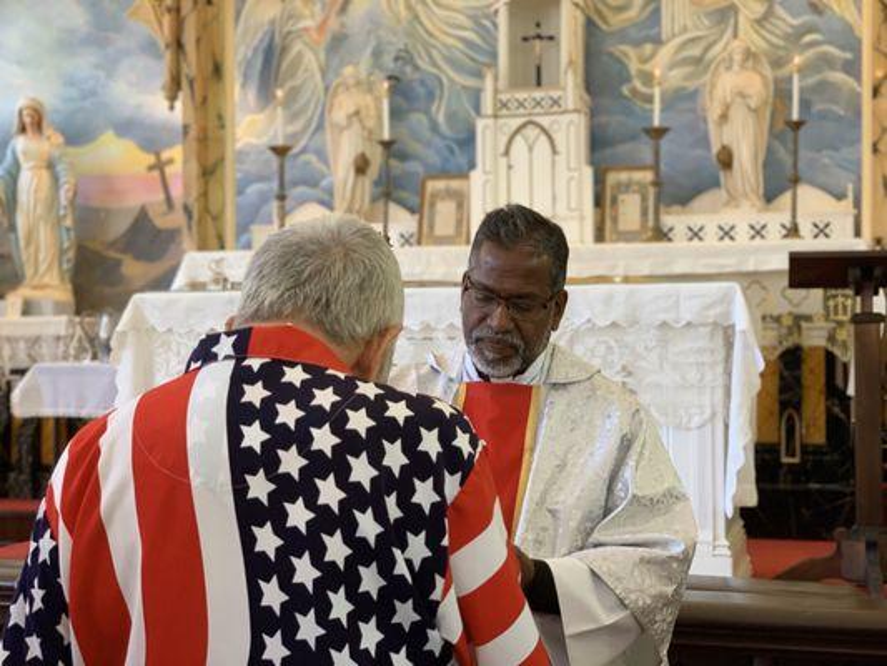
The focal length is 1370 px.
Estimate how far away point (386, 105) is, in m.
8.172
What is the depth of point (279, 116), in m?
8.531
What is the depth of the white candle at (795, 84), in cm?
774.6
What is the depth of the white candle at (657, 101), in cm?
777.0
